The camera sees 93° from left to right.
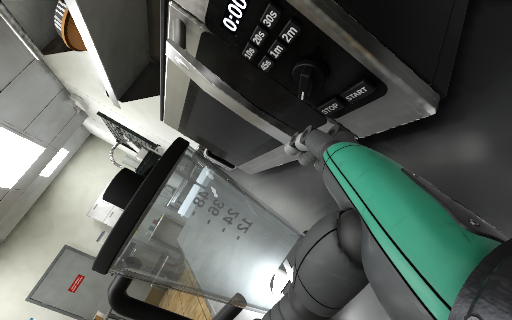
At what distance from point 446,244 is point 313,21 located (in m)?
0.191

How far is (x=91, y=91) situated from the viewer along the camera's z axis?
2.279 metres

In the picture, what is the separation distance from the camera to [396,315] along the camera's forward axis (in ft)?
0.226

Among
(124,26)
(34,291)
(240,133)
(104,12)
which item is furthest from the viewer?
(34,291)

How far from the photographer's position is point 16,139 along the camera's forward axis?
237.8 cm

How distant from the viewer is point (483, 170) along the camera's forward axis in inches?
7.40

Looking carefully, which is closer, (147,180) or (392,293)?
(392,293)

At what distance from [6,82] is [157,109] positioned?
48.37 inches

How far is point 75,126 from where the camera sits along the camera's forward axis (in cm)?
330.8

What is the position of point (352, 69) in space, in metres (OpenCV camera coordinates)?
(0.088, -0.083, 0.222)

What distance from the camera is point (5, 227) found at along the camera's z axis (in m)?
4.016

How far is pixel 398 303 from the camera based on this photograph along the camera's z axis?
6.8 cm

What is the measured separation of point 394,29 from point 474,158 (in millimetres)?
132

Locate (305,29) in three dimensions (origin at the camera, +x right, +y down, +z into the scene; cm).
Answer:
(4.2, -11.2, 20.8)

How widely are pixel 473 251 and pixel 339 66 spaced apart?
0.197 m

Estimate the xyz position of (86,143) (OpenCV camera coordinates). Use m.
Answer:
(-3.427, -0.334, 4.897)

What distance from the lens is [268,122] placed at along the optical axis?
280 millimetres

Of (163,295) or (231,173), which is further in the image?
(163,295)

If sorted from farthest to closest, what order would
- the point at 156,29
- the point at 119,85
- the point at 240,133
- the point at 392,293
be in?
the point at 119,85
the point at 156,29
the point at 240,133
the point at 392,293

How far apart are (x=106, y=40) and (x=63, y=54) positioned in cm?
136.3

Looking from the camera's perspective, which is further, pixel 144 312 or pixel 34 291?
pixel 34 291

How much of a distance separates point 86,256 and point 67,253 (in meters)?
0.317

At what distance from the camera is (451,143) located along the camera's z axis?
224 millimetres
